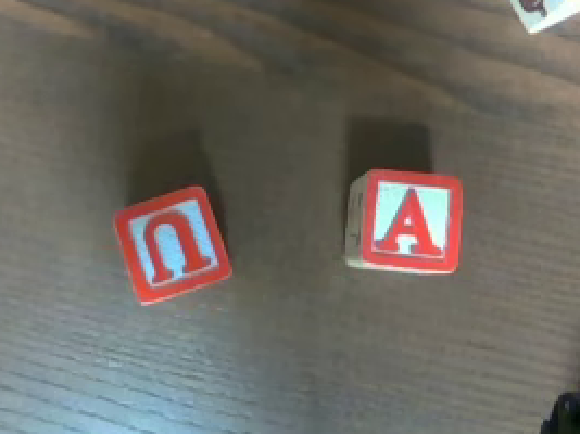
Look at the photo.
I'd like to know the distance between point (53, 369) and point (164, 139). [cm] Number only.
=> 8.9
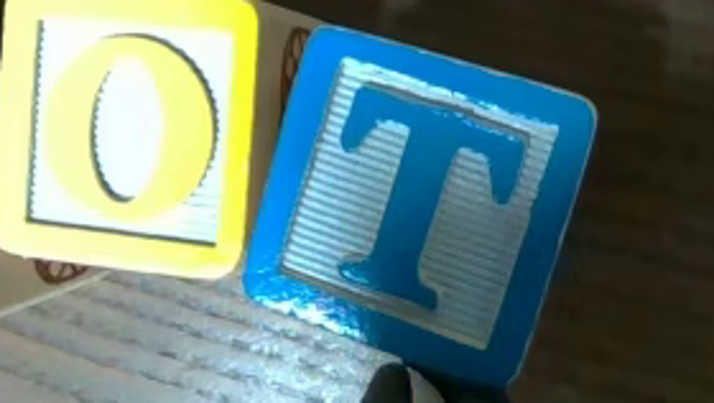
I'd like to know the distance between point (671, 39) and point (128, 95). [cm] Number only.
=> 6.7
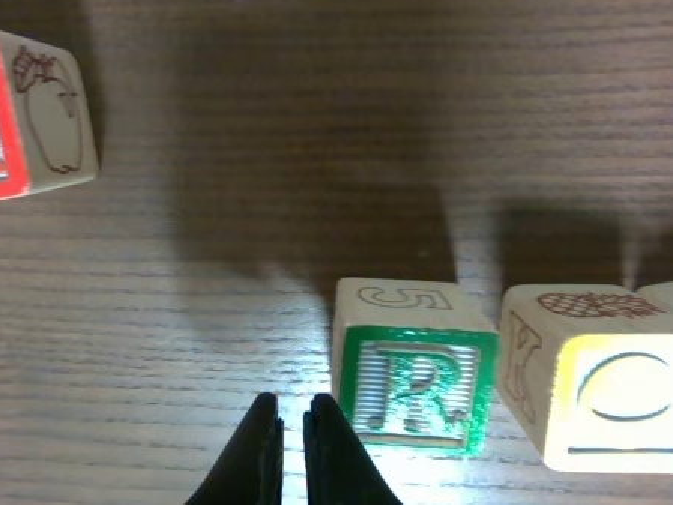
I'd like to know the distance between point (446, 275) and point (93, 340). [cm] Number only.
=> 9.3
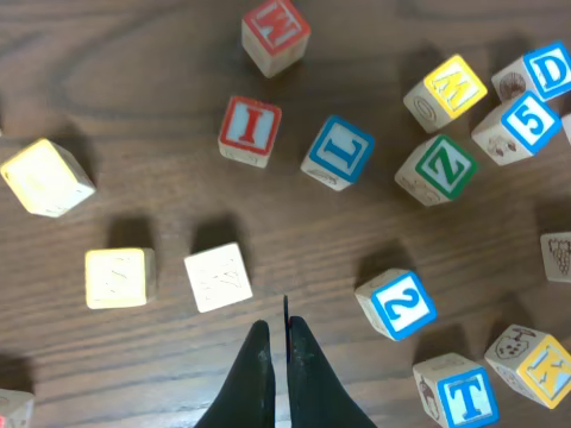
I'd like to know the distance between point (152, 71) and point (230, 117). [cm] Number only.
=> 7.1
